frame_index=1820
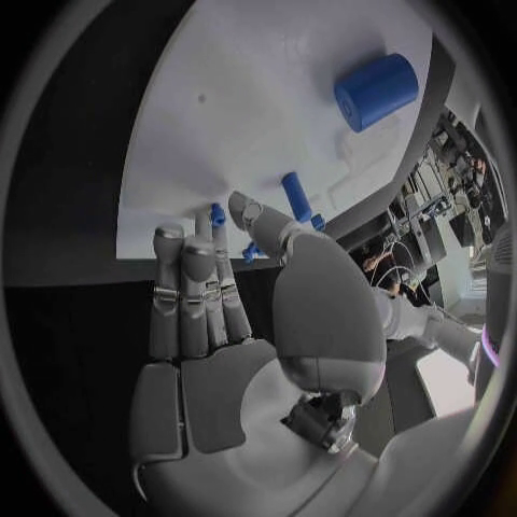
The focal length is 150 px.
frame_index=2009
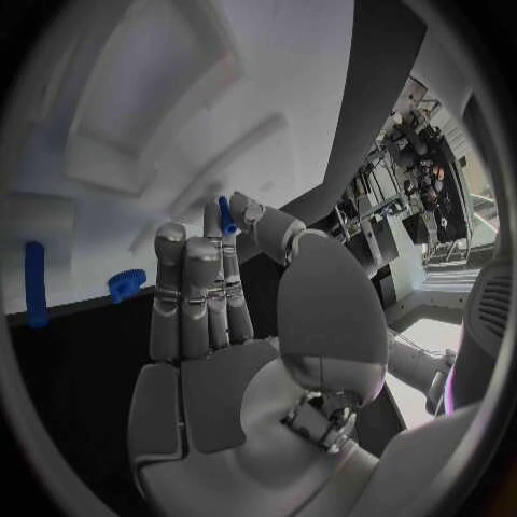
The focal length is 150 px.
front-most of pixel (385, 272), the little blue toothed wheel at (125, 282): The little blue toothed wheel at (125, 282)
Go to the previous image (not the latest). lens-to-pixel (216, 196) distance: 0.126 m
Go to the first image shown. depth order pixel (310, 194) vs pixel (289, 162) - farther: Pixel (310, 194)
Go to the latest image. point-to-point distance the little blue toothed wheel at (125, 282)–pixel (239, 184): 0.195 m
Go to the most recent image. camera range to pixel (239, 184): 0.122 m
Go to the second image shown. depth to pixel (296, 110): 0.075 m
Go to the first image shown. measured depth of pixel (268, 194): 0.156 m
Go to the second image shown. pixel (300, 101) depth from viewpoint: 0.068 m
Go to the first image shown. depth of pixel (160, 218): 0.122 m
